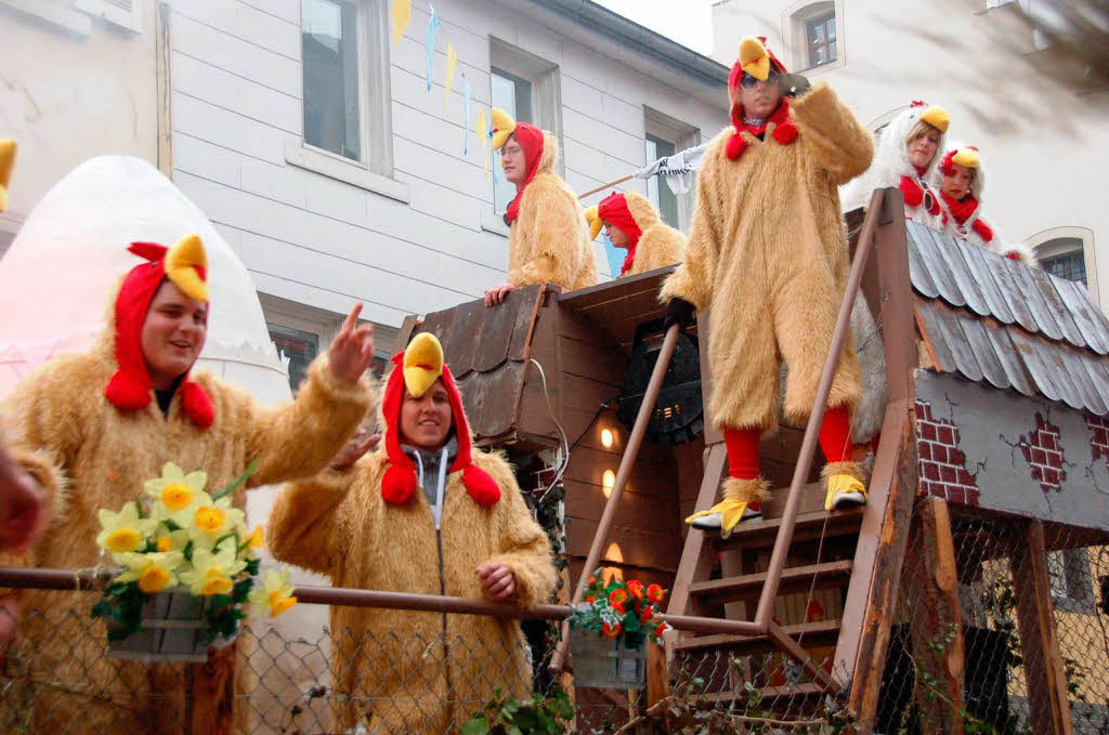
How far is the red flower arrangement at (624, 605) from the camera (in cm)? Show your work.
Edges: (573, 609), (664, 633)
True span ≈ 26.7 cm
Span in the image = √((664 − 573)² + (633 − 609)²) = 94 px
Focal length ≈ 1460 px
Depth = focal length × true span ÷ span in the image = 1460 × 26.7 ÷ 94 = 414.7 cm
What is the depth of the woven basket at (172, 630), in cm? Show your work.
Edges: (109, 640), (232, 640)
True span ≈ 26.1 cm
Span in the image = 232 − 109 = 123 px
Depth = focal length × true span ÷ span in the image = 1460 × 26.1 ÷ 123 = 309.8 cm
